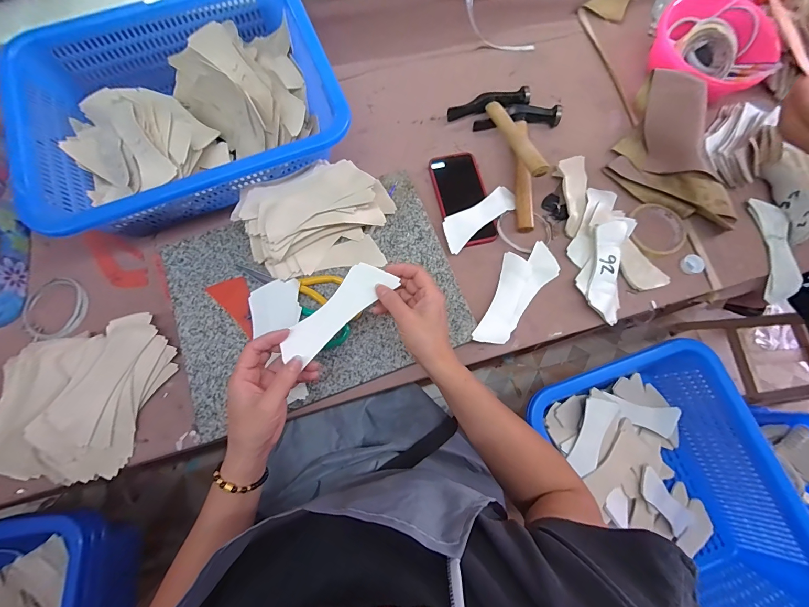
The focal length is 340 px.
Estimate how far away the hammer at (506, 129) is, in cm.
54.6
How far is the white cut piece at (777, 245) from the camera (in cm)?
55.2
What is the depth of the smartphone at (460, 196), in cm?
56.9
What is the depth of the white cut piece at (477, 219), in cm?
55.2
